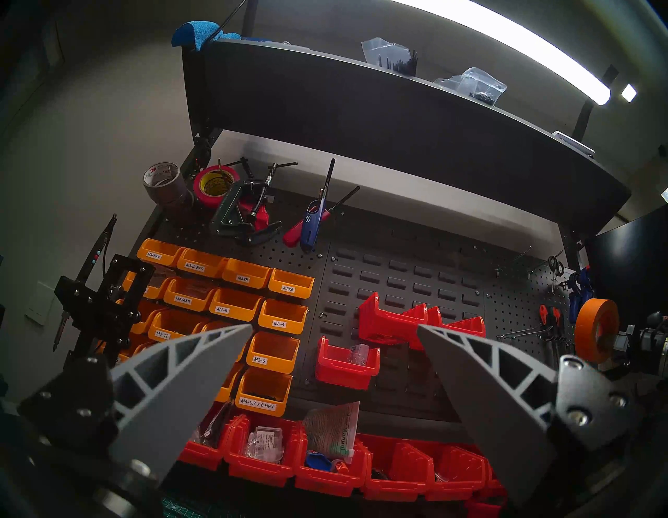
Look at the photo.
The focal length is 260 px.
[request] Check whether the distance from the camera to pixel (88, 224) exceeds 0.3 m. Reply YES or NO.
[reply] YES.
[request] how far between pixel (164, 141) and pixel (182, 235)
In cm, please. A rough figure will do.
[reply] 56 cm.
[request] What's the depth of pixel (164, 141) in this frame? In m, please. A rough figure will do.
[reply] 0.90 m.
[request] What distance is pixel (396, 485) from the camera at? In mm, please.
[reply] 322 mm.
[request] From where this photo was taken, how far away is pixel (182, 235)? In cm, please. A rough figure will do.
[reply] 64 cm.
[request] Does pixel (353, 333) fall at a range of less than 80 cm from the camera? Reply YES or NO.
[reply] YES.
